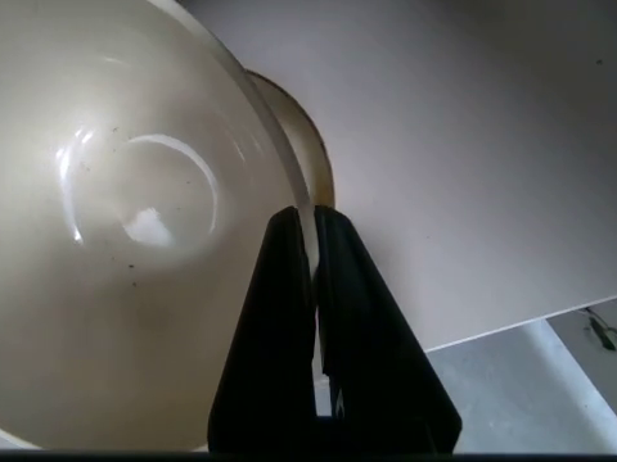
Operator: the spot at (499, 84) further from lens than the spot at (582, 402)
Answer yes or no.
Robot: no
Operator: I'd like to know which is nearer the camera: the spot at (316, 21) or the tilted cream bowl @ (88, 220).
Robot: the tilted cream bowl @ (88, 220)
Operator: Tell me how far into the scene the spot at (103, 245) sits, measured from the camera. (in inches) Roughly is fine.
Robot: 7 inches
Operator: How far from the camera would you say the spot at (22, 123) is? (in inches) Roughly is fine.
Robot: 6 inches
